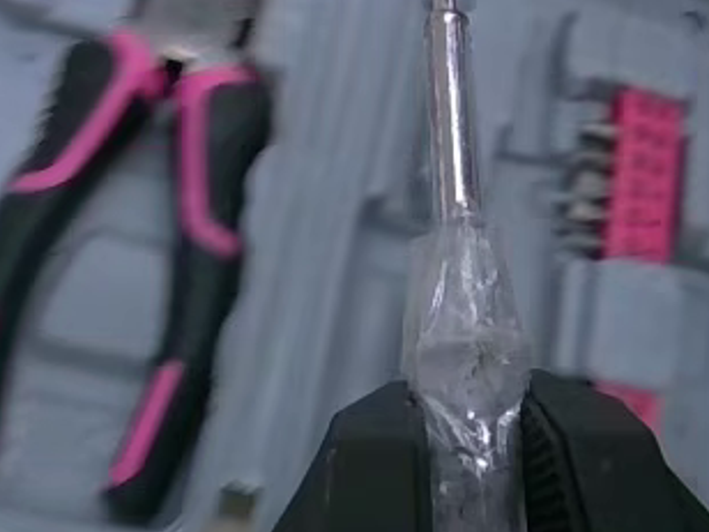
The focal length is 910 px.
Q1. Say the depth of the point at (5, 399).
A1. About 18.9cm.

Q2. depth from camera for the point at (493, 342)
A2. About 9.4cm.

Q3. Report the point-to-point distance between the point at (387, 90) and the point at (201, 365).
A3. About 7.8cm.

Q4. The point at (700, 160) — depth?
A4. About 22.2cm.

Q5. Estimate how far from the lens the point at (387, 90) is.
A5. About 21.7cm.

